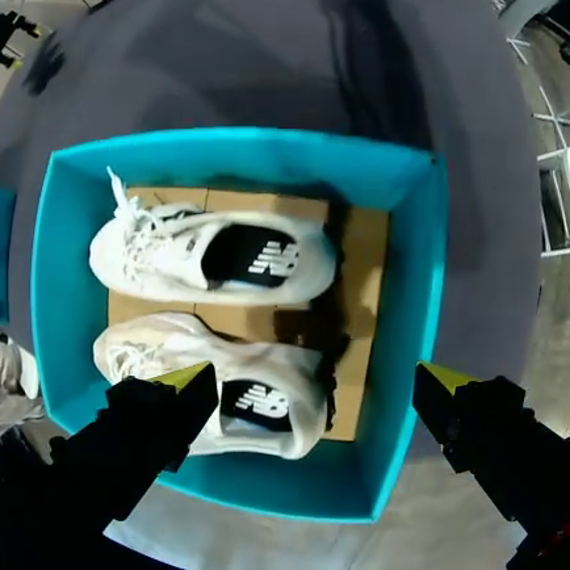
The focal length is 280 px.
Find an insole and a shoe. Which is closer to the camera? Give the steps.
Insole: at (256, 255), depth ~ 26.0 cm
Shoe: at (166, 254), depth ~ 20.4 cm
Compare the depths: 20.4 < 26.0
Closer: shoe
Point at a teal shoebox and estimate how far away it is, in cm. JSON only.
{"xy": [343, 481], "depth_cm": 21.5}
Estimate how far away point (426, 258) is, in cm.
17.7
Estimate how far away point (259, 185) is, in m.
0.275
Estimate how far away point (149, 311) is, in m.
0.302
